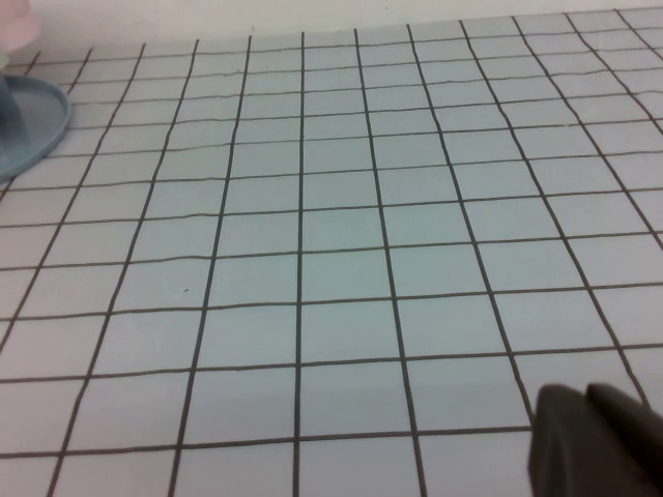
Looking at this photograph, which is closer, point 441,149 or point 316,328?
point 316,328

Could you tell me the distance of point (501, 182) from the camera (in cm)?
38.4

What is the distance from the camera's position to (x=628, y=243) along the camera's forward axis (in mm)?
339

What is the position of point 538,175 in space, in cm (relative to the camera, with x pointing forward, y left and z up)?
(38.8, -13.2, 5.0)

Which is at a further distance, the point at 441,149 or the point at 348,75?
the point at 348,75

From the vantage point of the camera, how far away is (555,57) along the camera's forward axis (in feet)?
1.664

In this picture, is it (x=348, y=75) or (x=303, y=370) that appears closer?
(x=303, y=370)

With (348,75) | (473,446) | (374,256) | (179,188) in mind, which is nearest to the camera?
(473,446)

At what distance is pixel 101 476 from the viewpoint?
9.72 inches

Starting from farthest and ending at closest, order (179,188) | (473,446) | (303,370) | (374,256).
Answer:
1. (179,188)
2. (374,256)
3. (303,370)
4. (473,446)

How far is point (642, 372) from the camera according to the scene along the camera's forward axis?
276 mm

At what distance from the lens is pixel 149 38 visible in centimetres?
55.8

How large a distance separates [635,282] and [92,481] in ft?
0.876

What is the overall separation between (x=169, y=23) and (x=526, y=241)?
0.378 m

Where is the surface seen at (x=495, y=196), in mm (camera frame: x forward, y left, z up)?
(374, -103, 36)

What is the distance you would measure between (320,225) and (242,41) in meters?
0.267

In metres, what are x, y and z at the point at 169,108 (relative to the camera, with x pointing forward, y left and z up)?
(0.468, 0.115, 0.111)

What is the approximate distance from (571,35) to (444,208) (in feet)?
0.885

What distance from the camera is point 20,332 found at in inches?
12.00

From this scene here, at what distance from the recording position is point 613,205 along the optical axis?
36.4 centimetres

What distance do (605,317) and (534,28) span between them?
34.2 centimetres

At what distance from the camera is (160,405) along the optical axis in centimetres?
27.1
